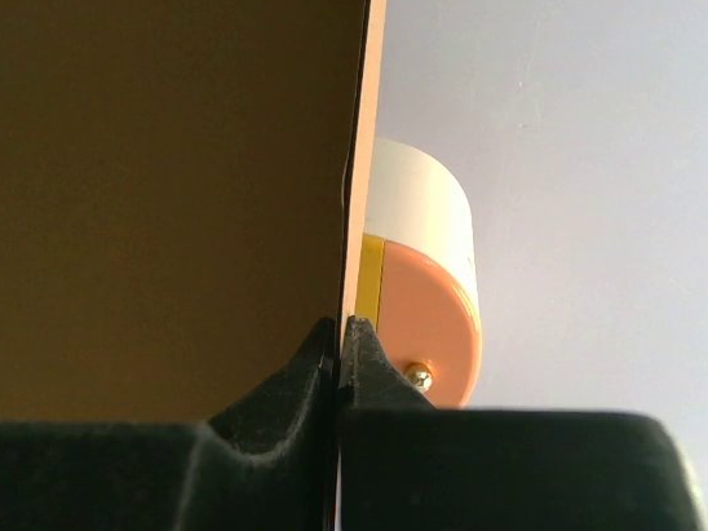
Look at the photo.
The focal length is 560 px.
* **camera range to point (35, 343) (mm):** 218
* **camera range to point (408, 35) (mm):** 542
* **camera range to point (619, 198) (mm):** 570
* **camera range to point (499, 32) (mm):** 531
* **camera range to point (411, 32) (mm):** 541
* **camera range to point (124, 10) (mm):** 196
